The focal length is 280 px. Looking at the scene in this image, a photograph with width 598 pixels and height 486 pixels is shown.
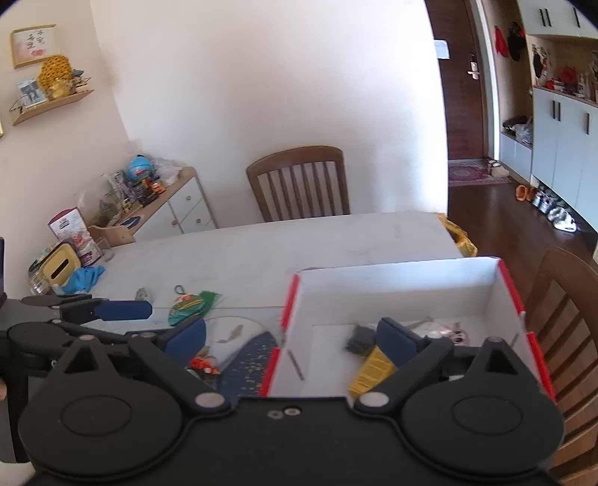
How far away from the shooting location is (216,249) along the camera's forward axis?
0.71 metres

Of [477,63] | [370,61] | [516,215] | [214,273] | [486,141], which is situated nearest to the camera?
[214,273]

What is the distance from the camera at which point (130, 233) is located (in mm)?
924

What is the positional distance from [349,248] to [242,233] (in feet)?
0.99

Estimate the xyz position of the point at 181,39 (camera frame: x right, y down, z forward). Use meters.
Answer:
(-0.541, -1.044, 0.957)

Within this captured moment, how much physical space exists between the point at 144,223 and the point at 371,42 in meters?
1.23

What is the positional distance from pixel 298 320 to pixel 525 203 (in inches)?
97.78

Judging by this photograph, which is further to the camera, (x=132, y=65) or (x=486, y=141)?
(x=486, y=141)

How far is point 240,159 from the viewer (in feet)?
4.40

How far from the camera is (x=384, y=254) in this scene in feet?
1.74

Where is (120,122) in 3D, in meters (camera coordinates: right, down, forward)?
(-0.984, -0.760, 1.230)

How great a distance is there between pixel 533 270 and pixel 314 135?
1.51m

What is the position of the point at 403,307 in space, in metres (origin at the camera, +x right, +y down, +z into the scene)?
(0.157, 0.075, 0.375)

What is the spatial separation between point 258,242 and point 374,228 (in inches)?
11.04

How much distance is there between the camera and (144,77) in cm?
108.3

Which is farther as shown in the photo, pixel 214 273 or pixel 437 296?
pixel 214 273

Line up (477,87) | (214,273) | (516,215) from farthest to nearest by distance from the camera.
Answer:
(477,87) > (516,215) > (214,273)

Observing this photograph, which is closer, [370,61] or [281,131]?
[370,61]

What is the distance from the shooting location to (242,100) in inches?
45.26

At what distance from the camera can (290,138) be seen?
1248mm

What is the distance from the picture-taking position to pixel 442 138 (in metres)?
1.12

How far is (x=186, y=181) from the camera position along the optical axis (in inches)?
51.87

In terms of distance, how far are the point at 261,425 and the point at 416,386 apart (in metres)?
0.04
